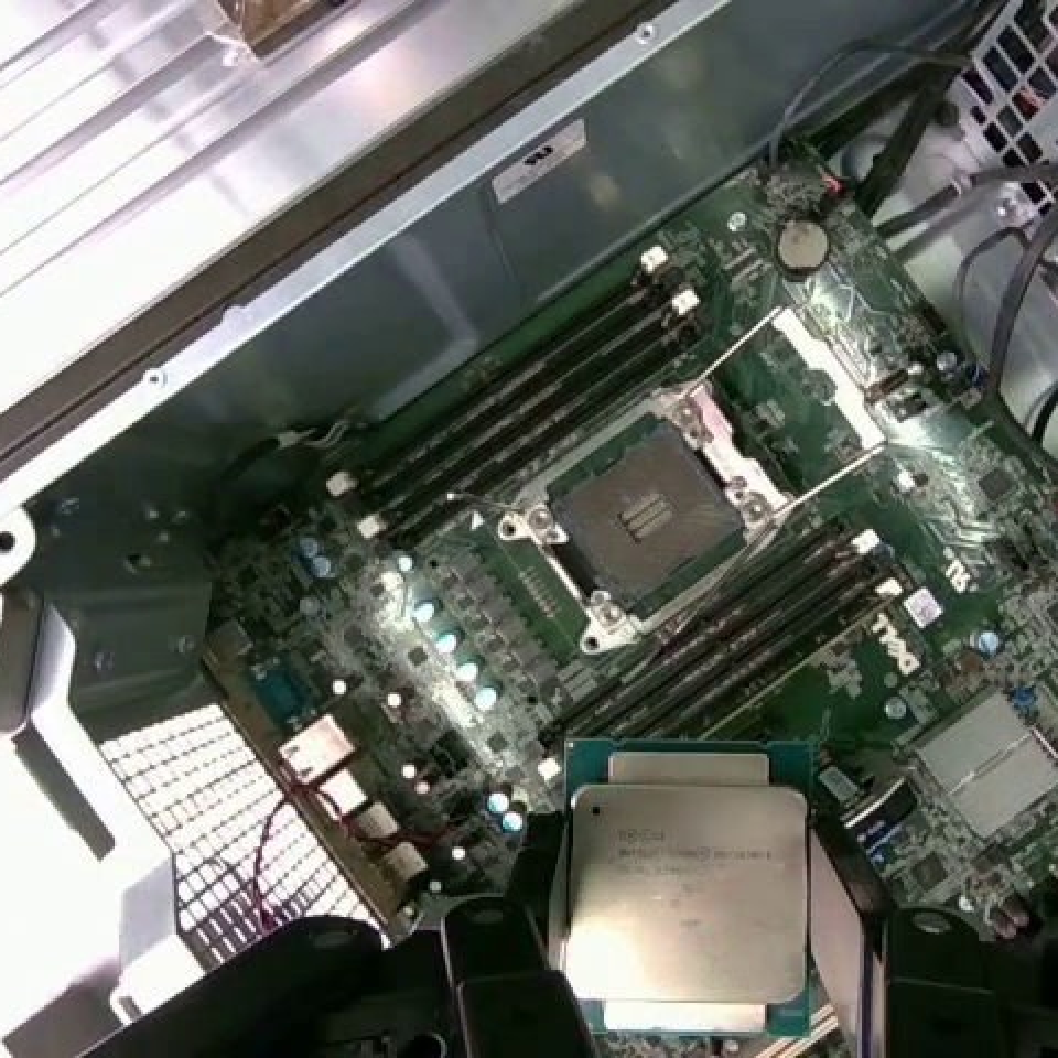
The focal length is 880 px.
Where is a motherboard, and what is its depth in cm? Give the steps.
Pixel: (719, 501)
Edge pixels: (409, 874), (1018, 451)
Span in pixels = sqrt((1018 - 409)^2 + (874 - 451)^2) = 741 px
True span ≈ 29.0 cm
Depth = focal length * true span / span in pixels = 880 * 29.0 / 741 = 34.4 cm
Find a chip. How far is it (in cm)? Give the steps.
Pixel: (646, 516)
Edge pixels: (579, 564), (706, 472)
Span in pixels = sqrt((706 - 579)^2 + (564 - 472)^2) = 157 px
True span ≈ 6.1 cm
Depth = focal length * true span / span in pixels = 880 * 6.1 / 157 = 34.2 cm
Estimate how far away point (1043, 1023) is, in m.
0.099
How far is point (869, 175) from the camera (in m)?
0.360
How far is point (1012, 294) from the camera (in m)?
0.295
